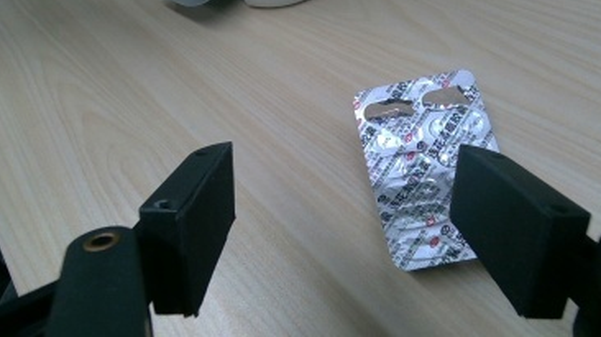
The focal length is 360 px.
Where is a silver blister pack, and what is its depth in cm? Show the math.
Pixel: (427, 166)
Endpoints: (413, 79), (458, 259)
Size in pixels = sqrt((458 - 413)^2 + (259 - 79)^2) = 186 px
True size: about 8.1 cm
Distance = focal length * true size / size in pixels = 360 * 8.1 / 186 = 15.7 cm
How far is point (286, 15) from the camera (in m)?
0.243
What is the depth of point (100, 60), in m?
0.250
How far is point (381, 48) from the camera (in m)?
0.210
